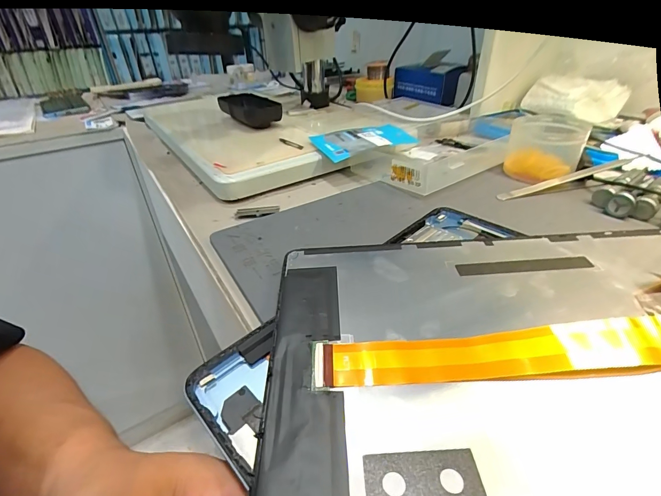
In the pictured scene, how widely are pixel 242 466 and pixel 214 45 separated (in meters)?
0.477

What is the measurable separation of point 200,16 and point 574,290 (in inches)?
18.32

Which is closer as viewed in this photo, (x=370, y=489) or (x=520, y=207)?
(x=370, y=489)

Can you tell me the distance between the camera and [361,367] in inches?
6.19

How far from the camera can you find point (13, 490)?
0.555 feet

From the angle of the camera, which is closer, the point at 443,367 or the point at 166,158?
the point at 443,367

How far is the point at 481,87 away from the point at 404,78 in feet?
0.708

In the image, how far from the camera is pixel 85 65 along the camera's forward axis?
94.1cm

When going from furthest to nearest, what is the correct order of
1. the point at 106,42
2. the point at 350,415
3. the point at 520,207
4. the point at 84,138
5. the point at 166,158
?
1. the point at 106,42
2. the point at 84,138
3. the point at 166,158
4. the point at 520,207
5. the point at 350,415

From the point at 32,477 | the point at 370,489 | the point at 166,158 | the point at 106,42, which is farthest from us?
the point at 106,42

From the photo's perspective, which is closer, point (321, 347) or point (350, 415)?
point (350, 415)

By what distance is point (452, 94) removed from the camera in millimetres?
571

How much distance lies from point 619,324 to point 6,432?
1.080 feet

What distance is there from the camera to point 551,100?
439mm

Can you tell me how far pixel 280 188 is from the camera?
1.143 feet

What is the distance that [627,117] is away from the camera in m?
0.441

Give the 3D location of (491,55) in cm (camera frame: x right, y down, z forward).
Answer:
(20.2, -24.2, 43.7)

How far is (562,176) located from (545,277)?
17.3cm

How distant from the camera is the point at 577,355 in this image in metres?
0.151

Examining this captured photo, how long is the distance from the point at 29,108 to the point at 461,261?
89.3 cm

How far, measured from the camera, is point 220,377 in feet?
0.548

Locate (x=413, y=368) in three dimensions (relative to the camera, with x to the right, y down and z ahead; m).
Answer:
(0.037, 0.054, 0.155)

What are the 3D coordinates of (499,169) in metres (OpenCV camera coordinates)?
(0.174, -0.081, 0.358)
